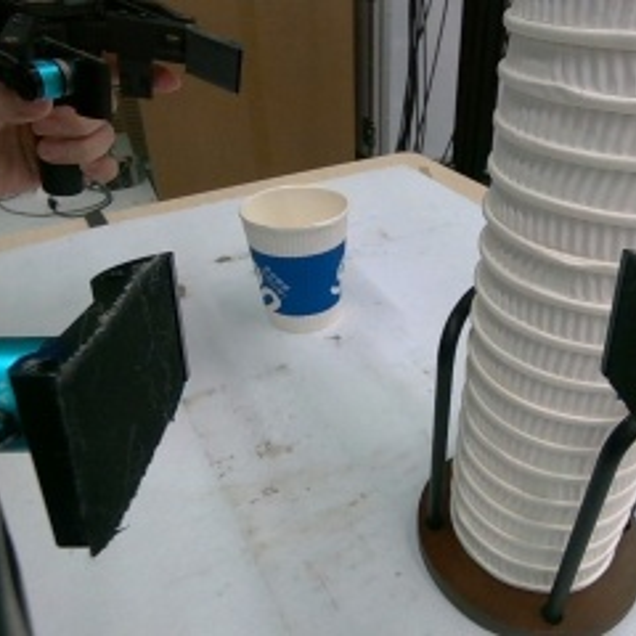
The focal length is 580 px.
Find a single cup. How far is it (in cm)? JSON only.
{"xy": [298, 255], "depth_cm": 39.3}
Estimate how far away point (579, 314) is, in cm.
17.3
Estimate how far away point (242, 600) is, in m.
0.26
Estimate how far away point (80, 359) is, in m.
0.07
